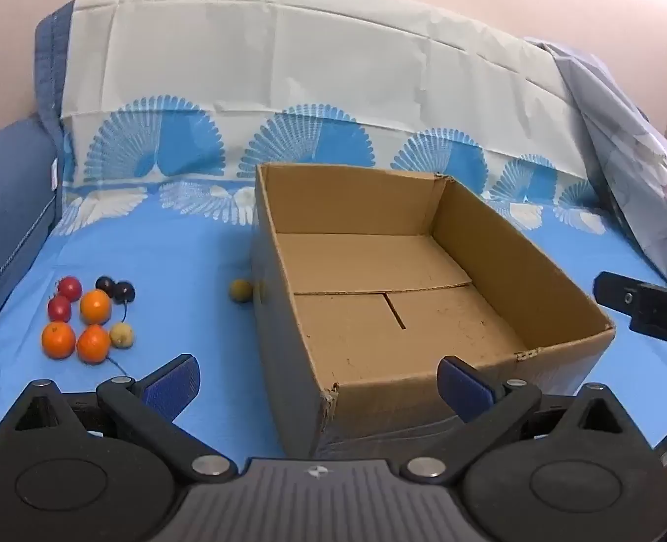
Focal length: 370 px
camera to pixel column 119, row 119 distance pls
Roughly 53.0 cm.
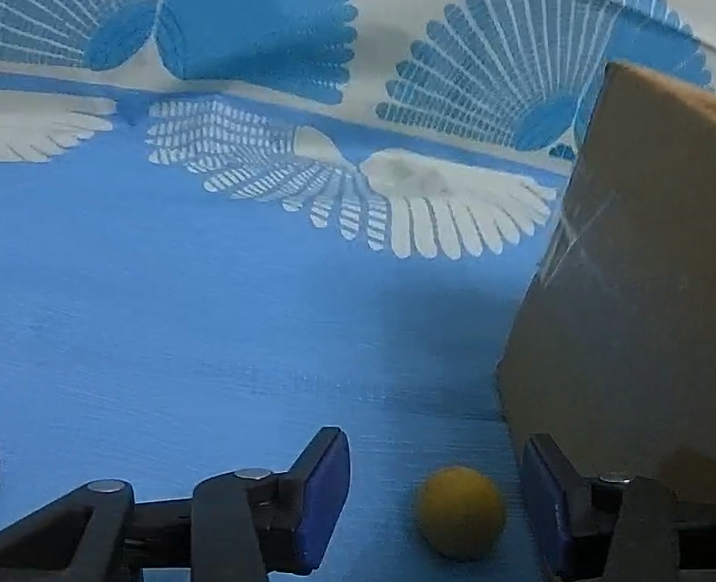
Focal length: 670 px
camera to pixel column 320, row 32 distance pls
Roughly 41.1 cm.
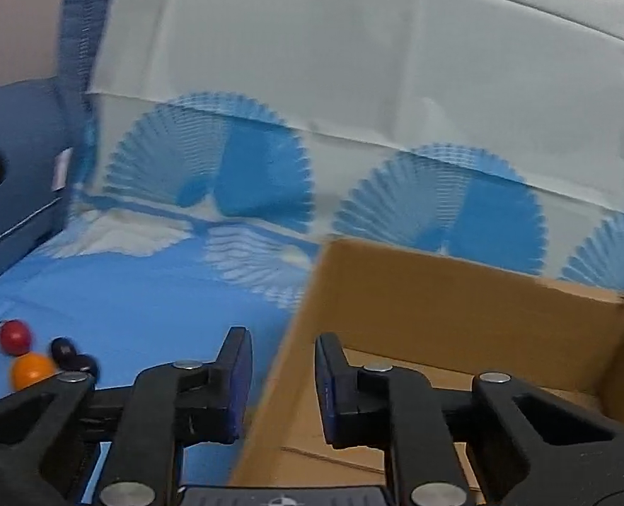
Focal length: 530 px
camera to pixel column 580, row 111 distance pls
Roughly 58.2 cm.
